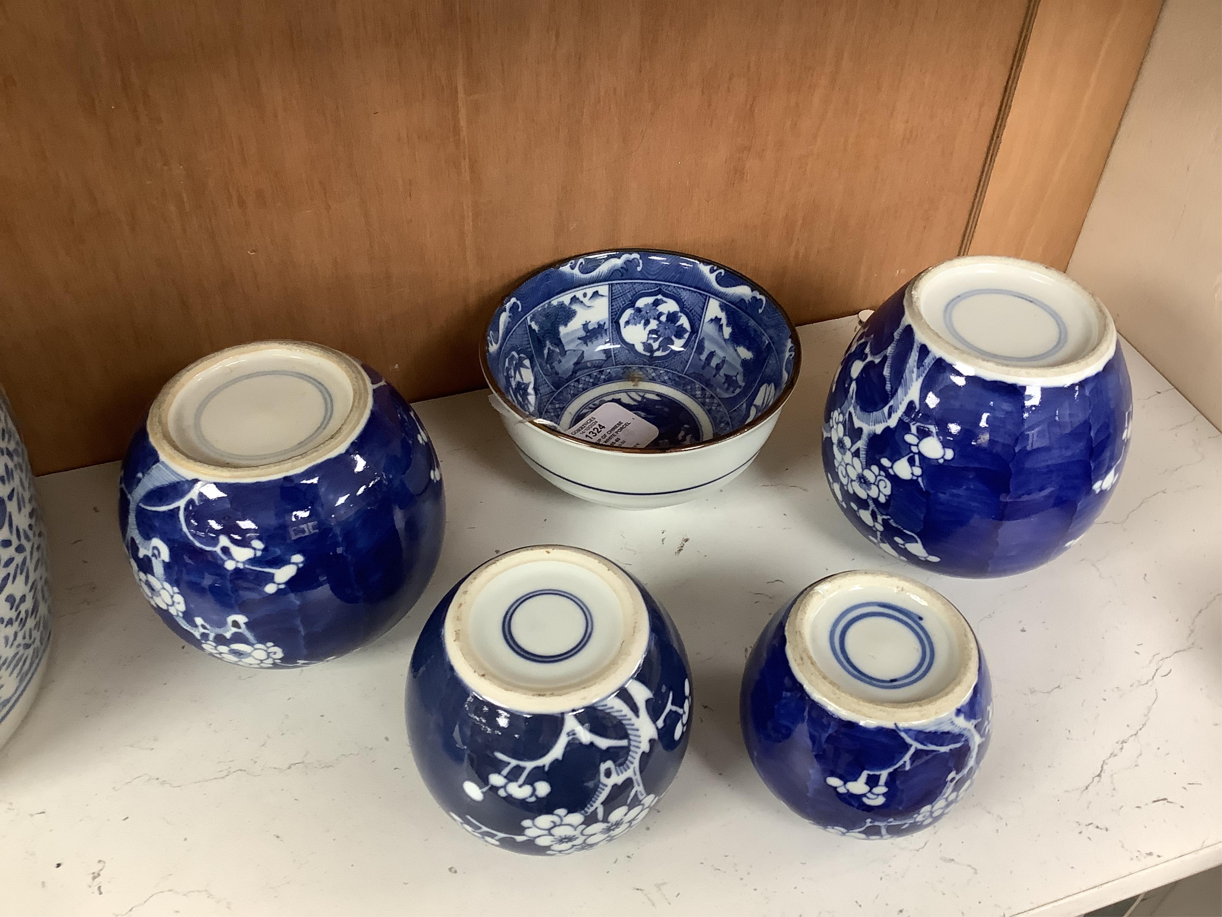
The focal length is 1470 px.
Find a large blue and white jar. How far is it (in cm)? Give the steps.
Location: (280, 505)
Opposite edges: (226, 351), (334, 657)
Span in the image = sqrt((334 - 226)^2 + (657 - 351)^2) = 324 px
Real span: about 13.0 cm
Depth = focal length * real span / span in the image = 1470 * 13.0 / 324 = 59.0 cm
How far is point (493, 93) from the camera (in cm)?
66.3
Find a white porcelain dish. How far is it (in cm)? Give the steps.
Location: (639, 374)
Opposite edges: (485, 372), (796, 377)
Span in the image = sqrt((796 - 485)^2 + (377 - 372)^2) = 311 px
Real span: about 15.9 cm
Depth = focal length * real span / span in the image = 1470 * 15.9 / 311 = 75.2 cm
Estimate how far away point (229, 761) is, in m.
0.62
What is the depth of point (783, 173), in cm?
74.2
